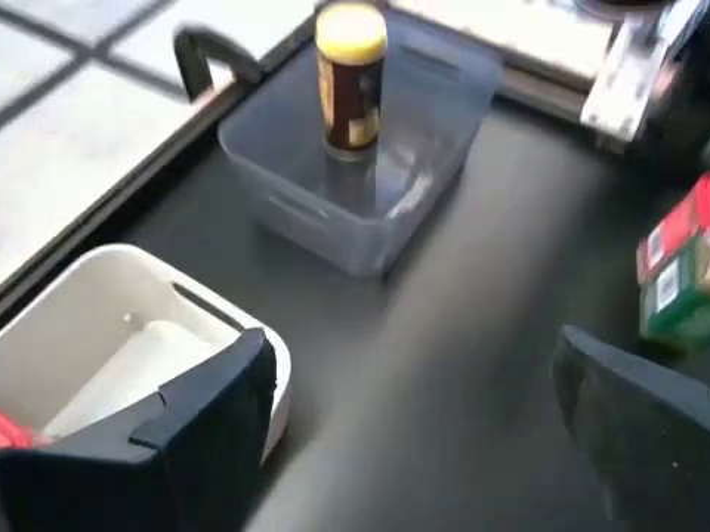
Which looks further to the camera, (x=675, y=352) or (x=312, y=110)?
(x=312, y=110)

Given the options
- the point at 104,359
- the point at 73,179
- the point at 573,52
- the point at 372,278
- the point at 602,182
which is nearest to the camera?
the point at 104,359

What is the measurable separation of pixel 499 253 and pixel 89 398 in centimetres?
30.4

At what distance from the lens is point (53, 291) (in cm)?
25.3

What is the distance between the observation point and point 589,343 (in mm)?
93

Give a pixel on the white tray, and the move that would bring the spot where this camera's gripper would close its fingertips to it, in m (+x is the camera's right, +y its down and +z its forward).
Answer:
(114,348), offset (-0.170, 0.034, 0.207)

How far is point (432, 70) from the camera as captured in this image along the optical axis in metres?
0.406

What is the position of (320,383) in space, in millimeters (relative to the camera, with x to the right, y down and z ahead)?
(-23, 78, 315)

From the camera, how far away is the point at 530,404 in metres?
0.311

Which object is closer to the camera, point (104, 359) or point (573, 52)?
point (104, 359)

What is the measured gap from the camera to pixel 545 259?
0.373 m

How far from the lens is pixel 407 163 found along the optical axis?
1.385 feet

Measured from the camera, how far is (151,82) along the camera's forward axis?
5.759ft

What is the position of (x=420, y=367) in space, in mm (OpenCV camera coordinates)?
(45, 69, 323)

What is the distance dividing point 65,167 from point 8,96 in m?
0.452

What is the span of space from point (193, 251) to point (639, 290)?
34.3 centimetres

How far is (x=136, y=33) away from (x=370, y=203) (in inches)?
77.07

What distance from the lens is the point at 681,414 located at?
0.066m
